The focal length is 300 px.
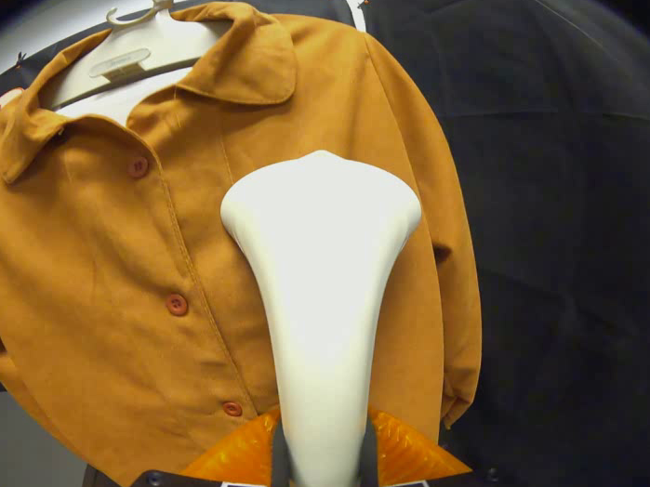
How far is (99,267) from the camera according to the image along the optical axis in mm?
158

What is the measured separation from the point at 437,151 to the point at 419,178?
0.029 meters

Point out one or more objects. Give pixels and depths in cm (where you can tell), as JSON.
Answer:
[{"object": "rust-brown buttoned shirt", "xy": [97, 287], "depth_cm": 15.8}, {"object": "white plastic garment steamer", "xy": [320, 306]}]

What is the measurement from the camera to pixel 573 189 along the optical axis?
0.393 meters

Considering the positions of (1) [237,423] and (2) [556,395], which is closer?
(1) [237,423]

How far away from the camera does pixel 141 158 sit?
6.12 inches

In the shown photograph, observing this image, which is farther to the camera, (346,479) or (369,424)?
(369,424)

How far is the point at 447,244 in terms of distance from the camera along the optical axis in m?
0.207

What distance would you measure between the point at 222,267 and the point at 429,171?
0.161 metres

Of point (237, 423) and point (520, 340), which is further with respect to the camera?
point (520, 340)

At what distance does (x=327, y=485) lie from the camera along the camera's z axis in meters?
0.080

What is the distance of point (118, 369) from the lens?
16.1cm

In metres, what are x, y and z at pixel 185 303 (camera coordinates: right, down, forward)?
(-0.086, 0.040, 0.171)

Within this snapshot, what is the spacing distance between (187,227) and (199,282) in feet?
0.130

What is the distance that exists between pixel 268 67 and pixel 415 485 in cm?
24.7

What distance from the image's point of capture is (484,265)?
58.7 cm

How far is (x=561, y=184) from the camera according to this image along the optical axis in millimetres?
416

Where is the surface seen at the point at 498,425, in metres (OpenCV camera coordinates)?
(0.420, 0.476, 0.507)
